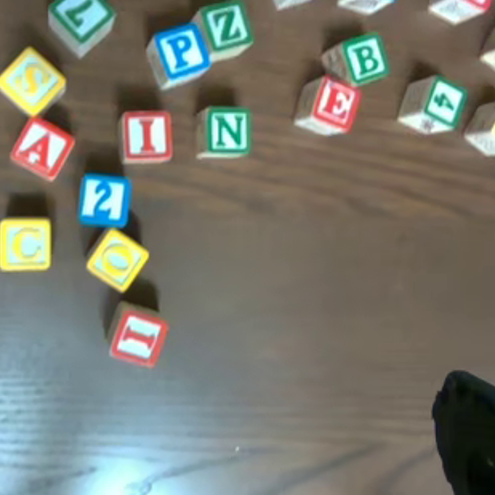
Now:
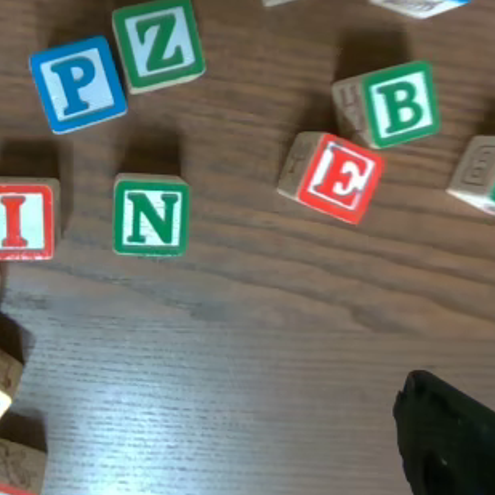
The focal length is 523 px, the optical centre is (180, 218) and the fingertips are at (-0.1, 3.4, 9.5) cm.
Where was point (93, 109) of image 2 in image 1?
[191, 66]
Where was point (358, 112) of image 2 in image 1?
[340, 66]
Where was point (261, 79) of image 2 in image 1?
[278, 53]
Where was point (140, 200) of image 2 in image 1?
[221, 119]
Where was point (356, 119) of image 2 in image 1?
[340, 70]
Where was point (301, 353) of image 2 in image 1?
[318, 232]
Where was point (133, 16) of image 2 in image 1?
[211, 11]
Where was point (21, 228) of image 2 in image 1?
[151, 139]
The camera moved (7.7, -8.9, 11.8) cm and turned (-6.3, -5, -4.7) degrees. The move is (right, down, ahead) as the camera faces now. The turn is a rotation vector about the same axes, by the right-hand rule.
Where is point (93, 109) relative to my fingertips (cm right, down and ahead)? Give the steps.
In image 1: (191, 66)
Lens distortion: small
With the camera's turn undone = (191, 66) rotated by (6.3, 5, 4.7) degrees = (254, 3)
Disparity in x = 254 - 93 = 161 px
Pixels from centre = 254 - 180 = 74 px
Depth = (focal length · move right - pixels from centre · move ahead) / disparity = (523 · 7.7 - 74 · 11.8) / 161 = (4027.1 - 873.2) / 161 = 3153.9 / 161 = 19.6 cm
Right of the camera = (x - centre x) · depth / focal length = (93 - 180) · 19.6 / 523 = -3.3 cm
Down from the camera = (y - centre y) · depth / focal length = (109 - 218) · 19.6 / 523 = -4.1 cm
Offset = (right, down, depth) - fingertips = (-3.3, -4.1, 19.6) - (-0.1, 3.4, 9.5) = (-3.2, -7.5, 10.1) cm
Between the fingers? no
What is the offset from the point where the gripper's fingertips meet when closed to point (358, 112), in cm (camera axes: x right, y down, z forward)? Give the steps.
In image 1: (340, 66)
Lens distortion: small
With the camera's turn undone = (340, 66) rotated by (6.3, 5, 4.7) degrees = (414, 12)
Disparity in y = 12 - 112 = -100 px
Pixels from centre = 12 - 218 = -206 px
Depth = (focal length · move down - pixels from centre · move ahead) / disparity = (523 · (-8.9) - (-206) · 11.8) / (-100) = (-4654.7 - (-2430.8)) / (-100) = -2223.9 / (-100) = 22.2 cm
Right of the camera = (x - centre x) · depth / focal length = (358 - 180) · 22.2 / 523 = 7.6 cm
Down from the camera = (y - centre y) · depth / focal length = (112 - 218) · 22.2 / 523 = -4.5 cm
Offset = (right, down, depth) - fingertips = (7.6, -4.5, 22.2) - (-0.1, 3.4, 9.5) = (7.7, -7.9, 12.7) cm
Between the fingers? no
